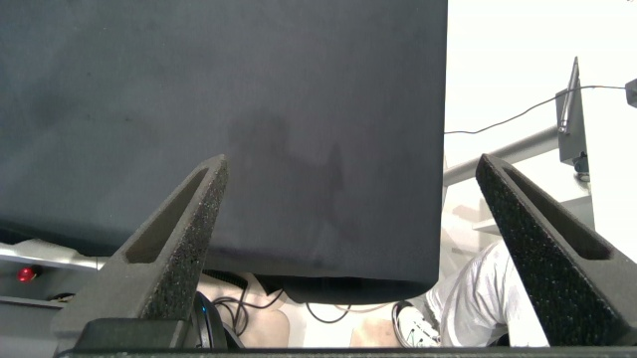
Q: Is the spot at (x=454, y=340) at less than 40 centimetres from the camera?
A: Nope.
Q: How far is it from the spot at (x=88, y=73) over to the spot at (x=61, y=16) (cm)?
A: 6.6 centimetres.
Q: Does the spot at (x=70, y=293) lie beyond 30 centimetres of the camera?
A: Yep.
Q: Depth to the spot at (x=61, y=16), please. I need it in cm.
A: 32.2 centimetres.
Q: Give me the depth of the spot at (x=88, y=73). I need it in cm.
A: 31.7 centimetres.
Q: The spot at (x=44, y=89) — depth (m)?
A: 0.302 metres.
